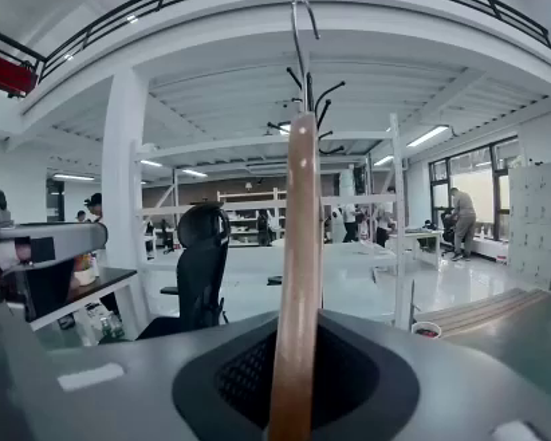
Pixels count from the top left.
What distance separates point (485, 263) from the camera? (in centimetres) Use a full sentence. The distance between the lens and point (485, 263) is 261.2 cm.
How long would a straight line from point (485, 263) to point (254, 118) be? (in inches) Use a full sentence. Point (485, 263) and point (254, 118) sit about 199.3 in from each other.
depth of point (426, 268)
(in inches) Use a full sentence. Looking through the camera, point (426, 268) is about 123.7 in away.
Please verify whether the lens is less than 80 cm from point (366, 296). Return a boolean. False
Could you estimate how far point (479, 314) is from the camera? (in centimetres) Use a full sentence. The estimated depth of point (479, 314) from the camera is 136.6 cm.
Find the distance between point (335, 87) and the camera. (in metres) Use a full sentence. Point (335, 87) sits 0.788 m from the camera.
